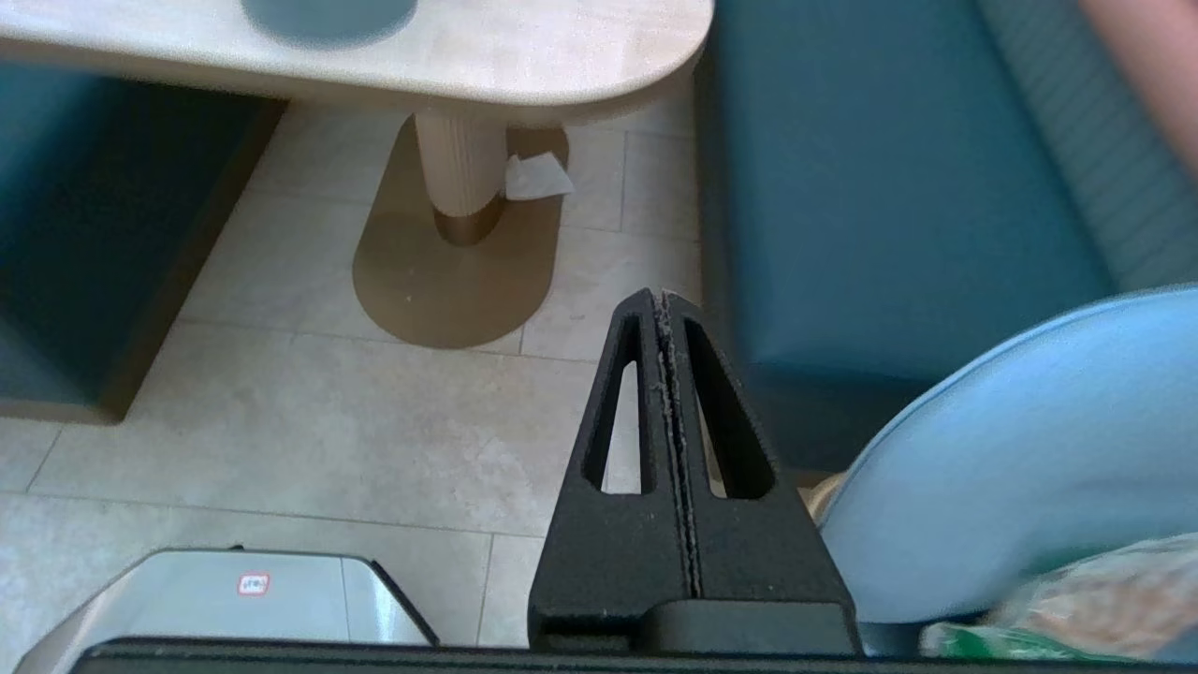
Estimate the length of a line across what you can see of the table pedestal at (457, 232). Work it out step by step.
True size ≈ 38.2 cm
Endpoints: (367, 221), (556, 245)
Size in the image = √((556 − 367)² + (245 − 221)²) = 191 px
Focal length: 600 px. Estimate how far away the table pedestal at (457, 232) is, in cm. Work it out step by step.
Distance from the camera = focal length × true size ÷ size in the image = 600 × 38.2 ÷ 191 = 120.0 cm
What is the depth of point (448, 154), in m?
1.002
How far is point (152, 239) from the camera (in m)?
0.930
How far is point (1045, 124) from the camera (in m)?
0.908
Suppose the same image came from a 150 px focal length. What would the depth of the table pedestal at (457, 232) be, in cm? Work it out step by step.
Distance from the camera = focal length × true size ÷ size in the image = 150 × 38.2 ÷ 191 = 30.0 cm
